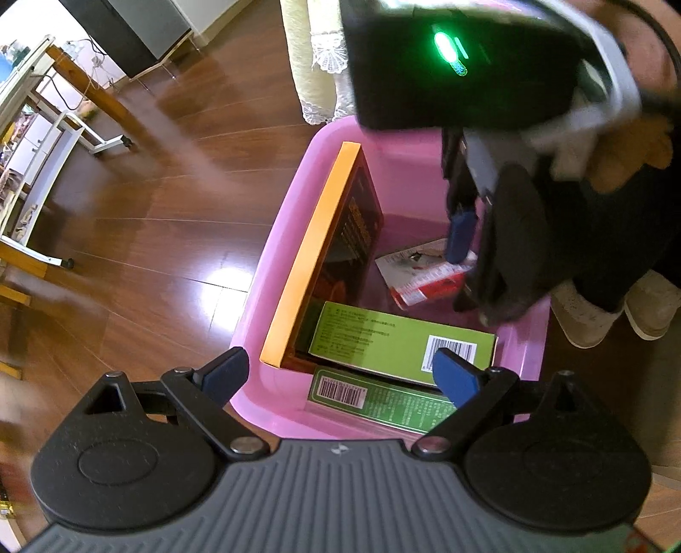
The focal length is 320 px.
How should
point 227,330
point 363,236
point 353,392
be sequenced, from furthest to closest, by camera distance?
point 227,330 > point 363,236 > point 353,392

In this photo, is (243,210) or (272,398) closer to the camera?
(272,398)

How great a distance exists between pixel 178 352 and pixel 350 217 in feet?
1.793

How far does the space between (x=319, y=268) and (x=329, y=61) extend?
28.6 centimetres

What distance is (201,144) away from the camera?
2.728 ft

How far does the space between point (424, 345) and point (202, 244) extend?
61.7 centimetres

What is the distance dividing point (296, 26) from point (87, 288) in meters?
0.980

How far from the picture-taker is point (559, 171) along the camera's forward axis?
7.6 centimetres

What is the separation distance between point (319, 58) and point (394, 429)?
408mm

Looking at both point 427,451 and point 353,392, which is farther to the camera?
point 353,392

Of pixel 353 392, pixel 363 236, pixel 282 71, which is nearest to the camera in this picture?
pixel 353 392

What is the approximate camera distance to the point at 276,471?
5.2 centimetres

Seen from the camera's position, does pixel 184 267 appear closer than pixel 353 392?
No

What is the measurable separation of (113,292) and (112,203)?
1.318 feet

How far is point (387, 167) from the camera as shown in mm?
260

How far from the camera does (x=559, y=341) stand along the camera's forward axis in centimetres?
40.5

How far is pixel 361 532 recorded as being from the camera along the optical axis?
0.122 feet

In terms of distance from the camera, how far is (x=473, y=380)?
0.098 m

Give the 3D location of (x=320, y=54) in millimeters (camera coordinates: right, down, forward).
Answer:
(-27, -276, 322)

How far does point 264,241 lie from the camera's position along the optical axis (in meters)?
0.623

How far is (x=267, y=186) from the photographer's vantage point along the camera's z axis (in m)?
0.673

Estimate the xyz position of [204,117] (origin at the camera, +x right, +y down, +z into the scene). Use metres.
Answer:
(-0.458, -0.533, 0.891)

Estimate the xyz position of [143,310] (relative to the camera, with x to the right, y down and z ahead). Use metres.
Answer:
(-0.492, 0.082, 0.672)
